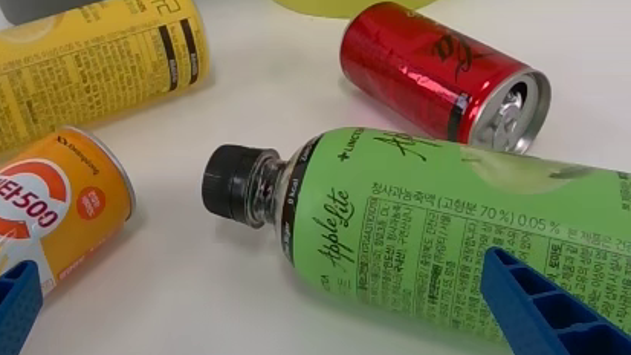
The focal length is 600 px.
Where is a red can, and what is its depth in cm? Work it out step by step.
Pixel: (440, 81)
Endpoints: (345, 36), (540, 128)
Size in pixels = sqrt((540 - 345)**2 + (128 - 36)**2) = 216 px
True size ~ 11.1 cm
Depth = focal length * true size / size in pixels = 600 * 11.1 / 216 = 30.8 cm
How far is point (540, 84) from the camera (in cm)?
27.7
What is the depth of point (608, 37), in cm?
38.7
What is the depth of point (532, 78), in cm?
27.3
